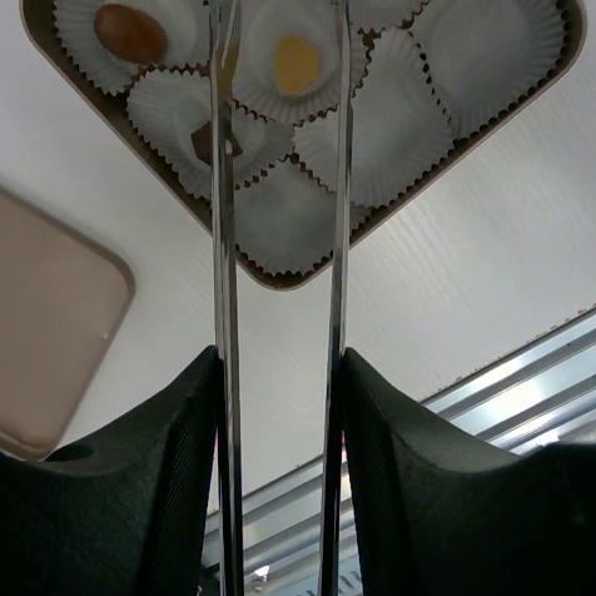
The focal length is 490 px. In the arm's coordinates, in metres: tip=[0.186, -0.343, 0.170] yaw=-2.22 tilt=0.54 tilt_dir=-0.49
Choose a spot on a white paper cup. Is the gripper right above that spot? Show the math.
White paper cup: pixel (182, 19)
Spot straight below the gripper: (303, 260)
Gap right in the image: about -0.067 m
Gap up in the image: about 0.121 m
Image right, in the arm's axes = (cos(yaw), sin(yaw)) = (cos(-2.22), sin(-2.22)) = (-0.605, -0.797)
Image up, in the arm's axes = (-sin(yaw), cos(yaw)) = (0.797, -0.605)
Move = gap right * image right + gap up * image up = -0.067 * (-0.605, -0.797) + 0.121 * (0.797, -0.605) = (0.137, -0.020) m
New position = tip + move = (0.186, -0.343) + (0.137, -0.020) = (0.323, -0.363) m
Length of the move = sqrt(0.137^2 + (-0.020)^2) = 0.138 m
Lined up (within 0.02 m)? 0.138 >= 0.02, so no
